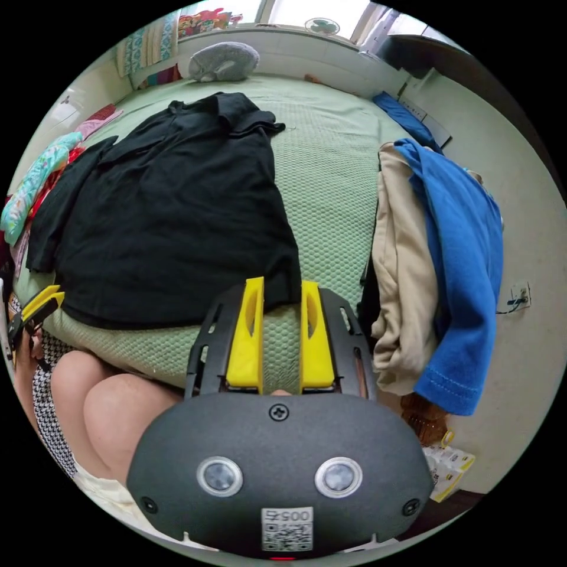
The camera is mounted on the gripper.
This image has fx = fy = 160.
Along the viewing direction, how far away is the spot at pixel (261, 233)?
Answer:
18.2 centimetres
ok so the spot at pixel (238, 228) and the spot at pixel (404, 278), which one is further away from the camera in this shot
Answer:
The spot at pixel (238, 228)
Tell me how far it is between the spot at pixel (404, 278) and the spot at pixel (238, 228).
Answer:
17.4 centimetres
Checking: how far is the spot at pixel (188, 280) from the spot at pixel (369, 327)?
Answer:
20.0 centimetres
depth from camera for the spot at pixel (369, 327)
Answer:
15.6 centimetres
